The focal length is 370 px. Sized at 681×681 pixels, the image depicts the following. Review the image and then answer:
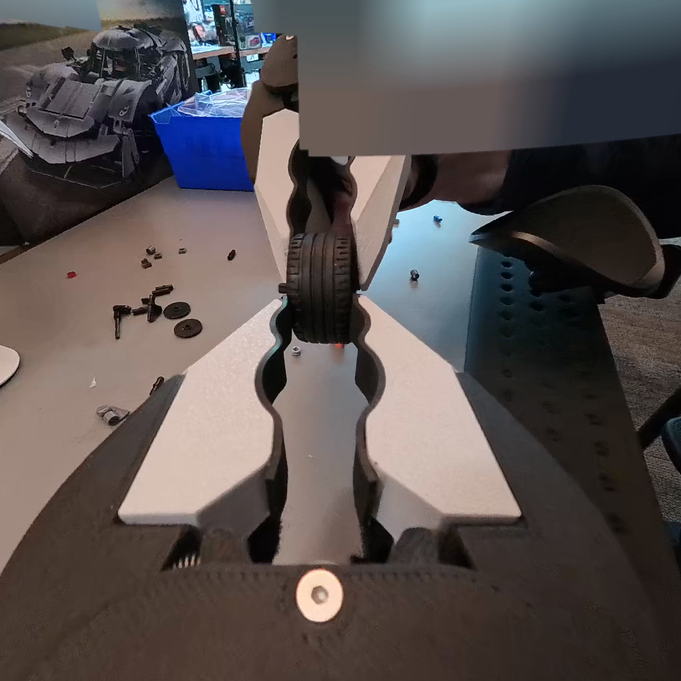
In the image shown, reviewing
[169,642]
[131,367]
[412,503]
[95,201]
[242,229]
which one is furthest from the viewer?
[95,201]

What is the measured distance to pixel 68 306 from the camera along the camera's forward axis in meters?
0.341

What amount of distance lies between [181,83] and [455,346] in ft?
2.004

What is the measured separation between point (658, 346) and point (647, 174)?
1.450 metres

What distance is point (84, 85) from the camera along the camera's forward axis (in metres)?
0.445

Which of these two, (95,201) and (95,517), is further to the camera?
(95,201)

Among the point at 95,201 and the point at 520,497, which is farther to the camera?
the point at 95,201

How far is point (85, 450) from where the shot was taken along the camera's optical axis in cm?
22.9

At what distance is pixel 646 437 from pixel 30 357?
0.871 m

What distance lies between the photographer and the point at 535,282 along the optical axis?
11.75 inches

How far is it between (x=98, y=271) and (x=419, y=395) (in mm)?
419

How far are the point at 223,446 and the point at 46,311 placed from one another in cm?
36.6

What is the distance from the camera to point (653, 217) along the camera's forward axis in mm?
309

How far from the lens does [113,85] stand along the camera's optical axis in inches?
18.90

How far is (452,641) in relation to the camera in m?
0.046

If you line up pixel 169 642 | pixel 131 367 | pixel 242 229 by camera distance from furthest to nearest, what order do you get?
pixel 242 229, pixel 131 367, pixel 169 642

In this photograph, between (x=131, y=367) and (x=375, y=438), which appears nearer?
(x=375, y=438)

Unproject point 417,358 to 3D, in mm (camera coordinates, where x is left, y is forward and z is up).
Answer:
(-20, 101, -5)

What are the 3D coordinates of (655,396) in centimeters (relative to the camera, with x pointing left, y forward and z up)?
(-98.6, 122.3, -17.8)

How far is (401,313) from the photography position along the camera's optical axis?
13.39 inches

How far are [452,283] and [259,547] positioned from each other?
0.950 ft

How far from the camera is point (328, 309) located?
5.12 inches

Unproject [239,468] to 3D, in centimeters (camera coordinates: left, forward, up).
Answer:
(1.9, 6.9, -2.4)
